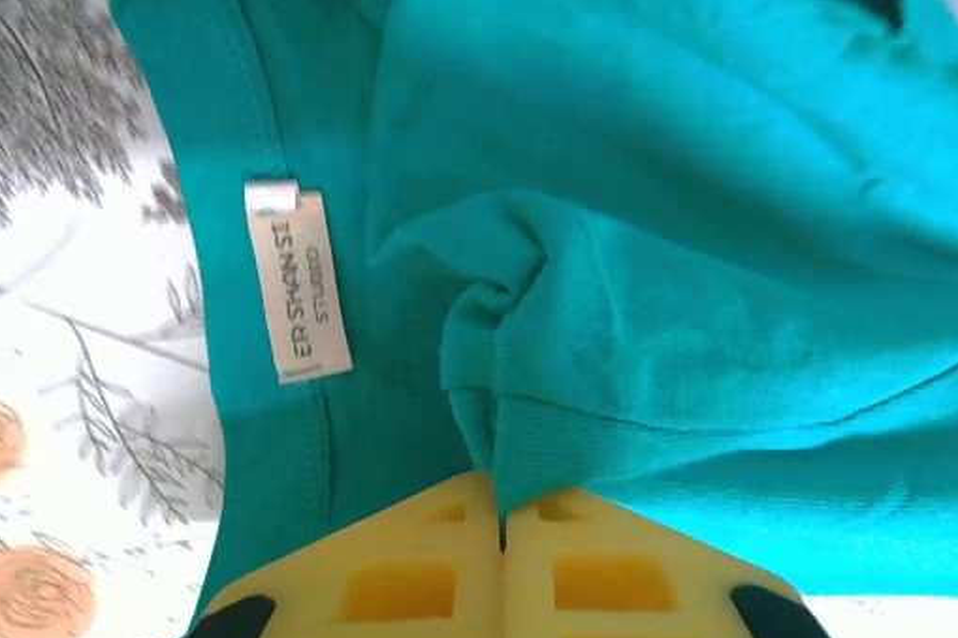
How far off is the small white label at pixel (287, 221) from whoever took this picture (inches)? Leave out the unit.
5.8

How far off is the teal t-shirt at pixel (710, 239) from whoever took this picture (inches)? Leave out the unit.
5.6

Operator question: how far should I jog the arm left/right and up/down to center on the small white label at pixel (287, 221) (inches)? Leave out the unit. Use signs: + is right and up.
[-1.7, 0.4]

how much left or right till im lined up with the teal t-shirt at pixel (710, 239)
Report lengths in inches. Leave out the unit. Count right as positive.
1.6

